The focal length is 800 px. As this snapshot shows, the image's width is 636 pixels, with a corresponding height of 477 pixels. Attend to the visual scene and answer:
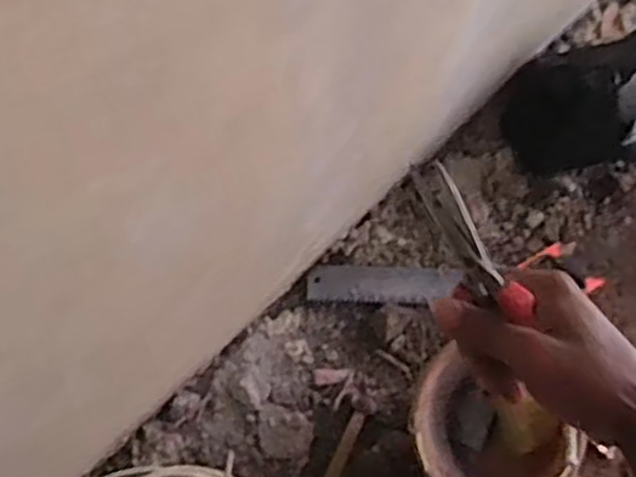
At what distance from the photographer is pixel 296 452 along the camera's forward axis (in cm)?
146.4

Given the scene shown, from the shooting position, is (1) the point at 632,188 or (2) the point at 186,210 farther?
(1) the point at 632,188

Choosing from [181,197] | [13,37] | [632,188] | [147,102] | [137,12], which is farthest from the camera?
[632,188]

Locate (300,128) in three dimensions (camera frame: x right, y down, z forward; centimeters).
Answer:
(-2.1, -13.2, 95.0)

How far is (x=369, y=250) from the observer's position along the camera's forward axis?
5.204ft

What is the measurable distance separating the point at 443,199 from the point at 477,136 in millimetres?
179

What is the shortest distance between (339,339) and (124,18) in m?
1.096

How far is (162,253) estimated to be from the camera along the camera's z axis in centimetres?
96.6

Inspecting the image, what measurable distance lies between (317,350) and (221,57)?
3.069 feet

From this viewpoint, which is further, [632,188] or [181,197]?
[632,188]

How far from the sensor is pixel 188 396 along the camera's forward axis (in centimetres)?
148.0

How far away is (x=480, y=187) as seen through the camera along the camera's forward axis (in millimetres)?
1652

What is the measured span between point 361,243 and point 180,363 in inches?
16.62

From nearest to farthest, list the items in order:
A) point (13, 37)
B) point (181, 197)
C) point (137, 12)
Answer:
point (13, 37) < point (137, 12) < point (181, 197)

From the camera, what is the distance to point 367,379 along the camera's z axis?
5.036 feet

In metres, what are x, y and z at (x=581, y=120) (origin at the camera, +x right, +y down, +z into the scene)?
(0.493, -0.221, 1.505)

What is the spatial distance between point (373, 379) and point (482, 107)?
580 millimetres

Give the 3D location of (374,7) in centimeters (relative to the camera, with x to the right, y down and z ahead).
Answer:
(6.1, -24.8, 84.9)

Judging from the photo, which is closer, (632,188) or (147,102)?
(147,102)

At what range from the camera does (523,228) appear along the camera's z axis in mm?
1630

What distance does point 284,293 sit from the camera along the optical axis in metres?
1.493

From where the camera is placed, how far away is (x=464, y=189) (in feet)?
5.456

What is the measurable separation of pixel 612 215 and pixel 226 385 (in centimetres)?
85.7
